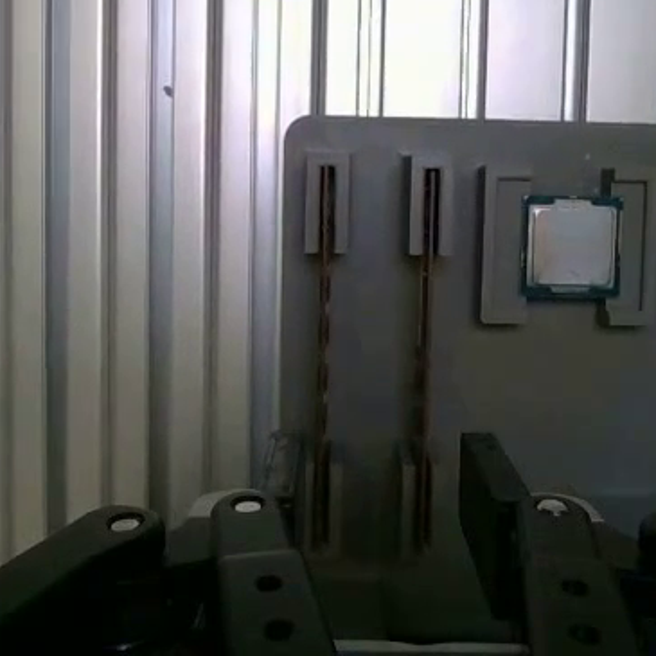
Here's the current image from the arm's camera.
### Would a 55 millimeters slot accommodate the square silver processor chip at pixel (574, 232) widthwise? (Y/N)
Y

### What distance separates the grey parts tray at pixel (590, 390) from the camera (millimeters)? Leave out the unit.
271

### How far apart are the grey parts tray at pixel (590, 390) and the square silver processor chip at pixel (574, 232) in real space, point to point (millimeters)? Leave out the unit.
64

